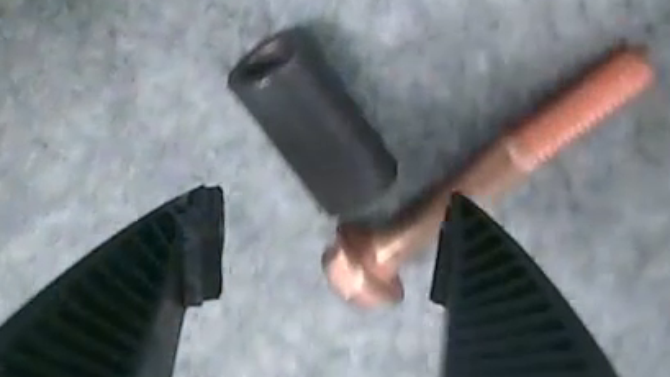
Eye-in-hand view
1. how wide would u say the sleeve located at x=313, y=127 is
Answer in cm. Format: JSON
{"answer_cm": 1.8}
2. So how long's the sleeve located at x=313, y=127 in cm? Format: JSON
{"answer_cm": 3.8}
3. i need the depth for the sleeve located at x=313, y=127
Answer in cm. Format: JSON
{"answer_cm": 13.8}
